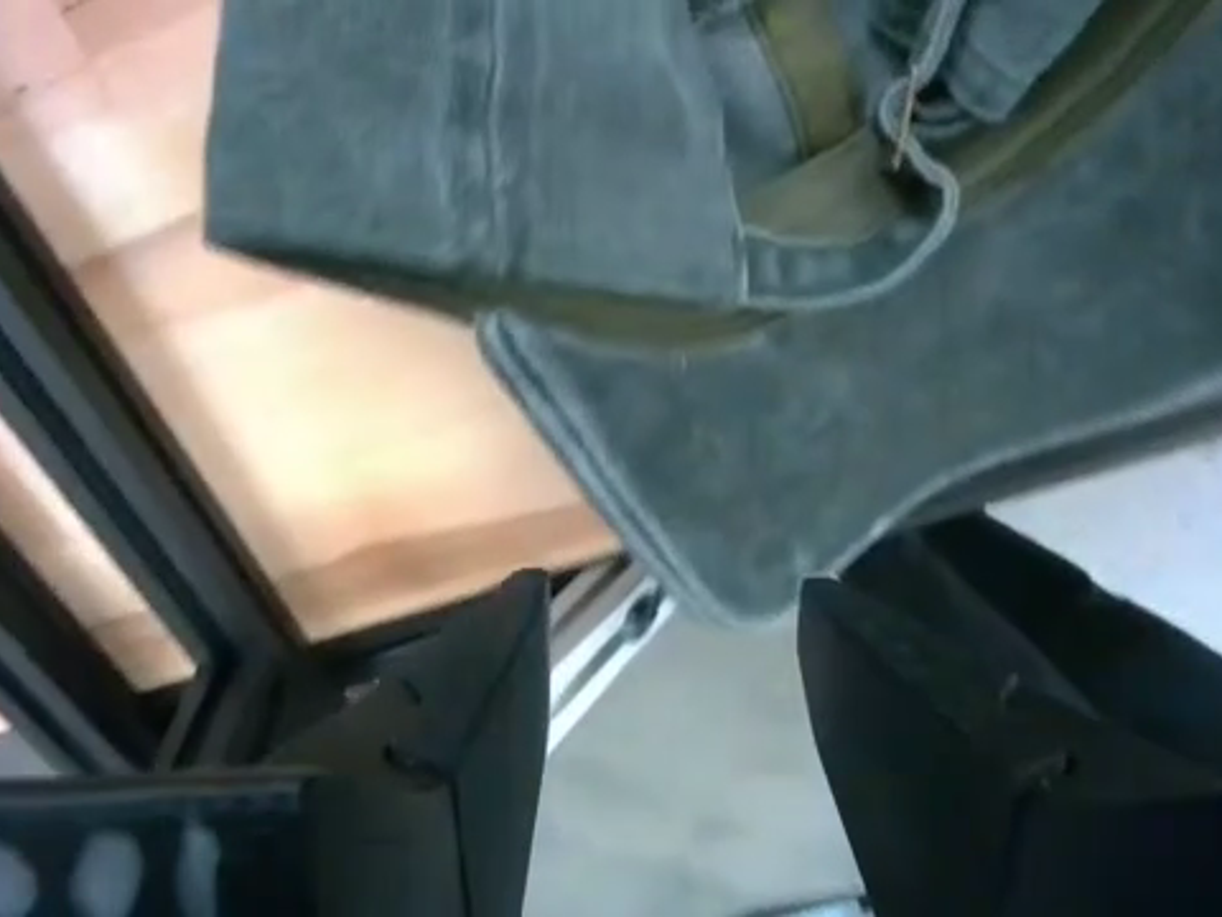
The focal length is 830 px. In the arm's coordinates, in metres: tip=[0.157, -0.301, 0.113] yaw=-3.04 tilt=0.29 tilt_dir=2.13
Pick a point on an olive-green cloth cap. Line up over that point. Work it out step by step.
Olive-green cloth cap: at (859, 334)
Spot straight below the gripper: (647, 475)
Gap right in the image: about 0.049 m
Gap up in the image: about 0.005 m
Image right, in the arm's axes = (cos(yaw), sin(yaw)) = (cos(-3.04), sin(-3.04)) = (-0.995, -0.101)
Image up, in the arm's axes = (-sin(yaw), cos(yaw)) = (0.101, -0.995)
Move = gap right * image right + gap up * image up = 0.049 * (-0.995, -0.101) + 0.005 * (0.101, -0.995) = (-0.048, -0.010) m
Target = tip + move = (0.157, -0.301) + (-0.048, -0.010) = (0.109, -0.311) m
Length of the move = sqrt((-0.048)^2 + (-0.010)^2) = 0.049 m
Lined up already (within 0.02 m)? 0.049 >= 0.02, so no
